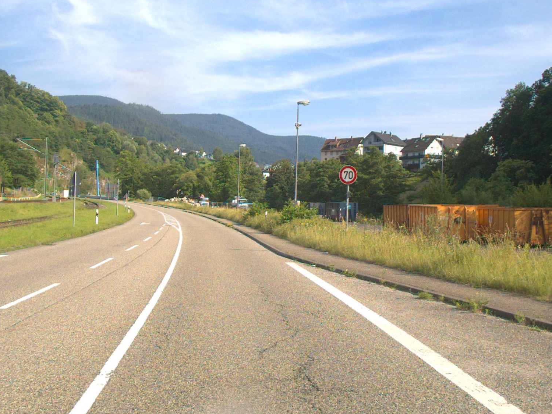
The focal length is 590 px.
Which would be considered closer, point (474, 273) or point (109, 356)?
point (109, 356)

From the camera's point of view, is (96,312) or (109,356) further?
(96,312)

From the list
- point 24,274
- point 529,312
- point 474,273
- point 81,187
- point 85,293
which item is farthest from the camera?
point 81,187

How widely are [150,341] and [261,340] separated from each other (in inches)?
51.7

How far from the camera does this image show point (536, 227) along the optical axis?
3386cm

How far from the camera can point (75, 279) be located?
1316 cm

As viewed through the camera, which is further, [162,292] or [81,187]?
[81,187]

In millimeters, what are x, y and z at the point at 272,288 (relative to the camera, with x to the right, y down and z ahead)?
(-76, 1554, 11873)

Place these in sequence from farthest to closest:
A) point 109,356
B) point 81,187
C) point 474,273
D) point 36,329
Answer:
point 81,187
point 474,273
point 36,329
point 109,356

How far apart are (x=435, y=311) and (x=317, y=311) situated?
72.8 inches

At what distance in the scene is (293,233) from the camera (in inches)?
1061

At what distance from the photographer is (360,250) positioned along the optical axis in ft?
57.7

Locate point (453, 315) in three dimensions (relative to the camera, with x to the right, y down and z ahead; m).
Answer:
(2.63, 1.54, 8.91)

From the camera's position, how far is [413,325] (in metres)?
8.06

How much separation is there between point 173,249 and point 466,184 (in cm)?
5735

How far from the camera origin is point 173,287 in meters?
11.9

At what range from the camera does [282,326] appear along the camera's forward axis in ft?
26.3

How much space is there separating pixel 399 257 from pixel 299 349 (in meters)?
8.86

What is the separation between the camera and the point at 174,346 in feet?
22.3

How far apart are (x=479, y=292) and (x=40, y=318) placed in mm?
7485

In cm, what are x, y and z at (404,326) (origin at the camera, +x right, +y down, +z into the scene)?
(170, 150, 791)

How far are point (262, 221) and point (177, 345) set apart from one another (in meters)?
30.3

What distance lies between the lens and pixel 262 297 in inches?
419
